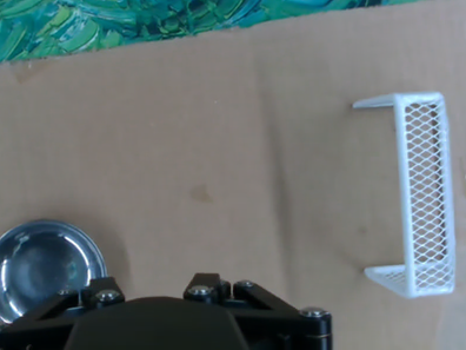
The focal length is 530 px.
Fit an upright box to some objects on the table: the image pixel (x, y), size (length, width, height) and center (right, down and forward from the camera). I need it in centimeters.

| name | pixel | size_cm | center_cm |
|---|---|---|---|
| white mesh rack | [421, 119] | [11.3, 7.7, 6.7] | [11.1, 0.7, 34.1] |

